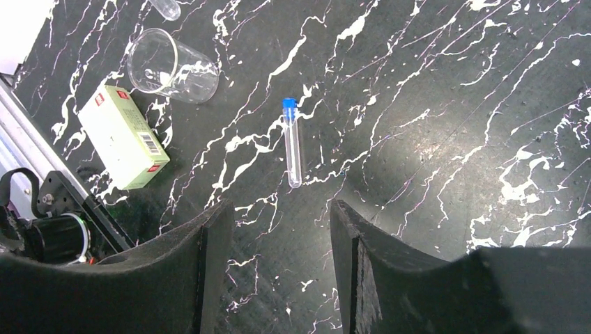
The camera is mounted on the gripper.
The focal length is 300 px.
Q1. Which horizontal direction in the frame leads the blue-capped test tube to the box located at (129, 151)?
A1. Left.

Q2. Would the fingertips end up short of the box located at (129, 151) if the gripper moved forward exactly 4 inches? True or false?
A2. True.

